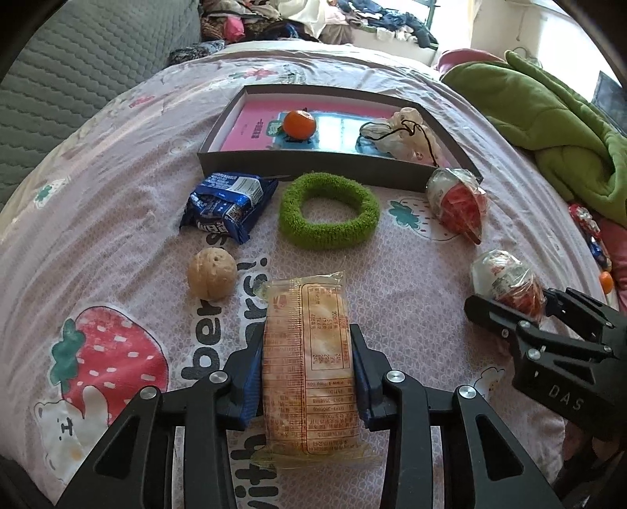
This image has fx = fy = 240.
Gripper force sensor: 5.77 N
How far away does the point at [340, 306] sit from the point where this was shot in mm?

Around 108 mm

Between the spot at [310, 364] and the point at [491, 140], how much farther out is the latter in mm?

Around 268 mm

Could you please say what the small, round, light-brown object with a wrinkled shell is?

A walnut

Which is farther away in this picture, the box at [313, 166] or the bedsheet at [411, 282]?

The box

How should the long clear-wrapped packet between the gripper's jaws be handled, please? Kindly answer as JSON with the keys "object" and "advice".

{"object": "long clear-wrapped packet", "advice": "Grip it gently by its sides so that the contents are not crushed and the wrapper does not tear."}

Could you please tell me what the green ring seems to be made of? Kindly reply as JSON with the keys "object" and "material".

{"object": "green ring", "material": "fuzzy fabric or yarn"}

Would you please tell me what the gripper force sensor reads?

The gripper force sensor reads 5.77 N.

Range to the pouch at [403, 132] in mm?

Around 225 mm

